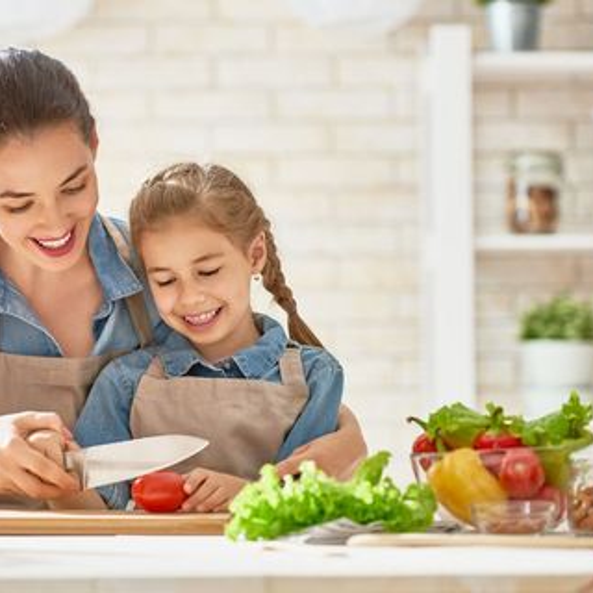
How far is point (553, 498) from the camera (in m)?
2.271
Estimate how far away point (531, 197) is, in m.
5.336
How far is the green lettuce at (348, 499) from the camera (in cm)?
214.1
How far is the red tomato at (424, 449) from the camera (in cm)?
238.5
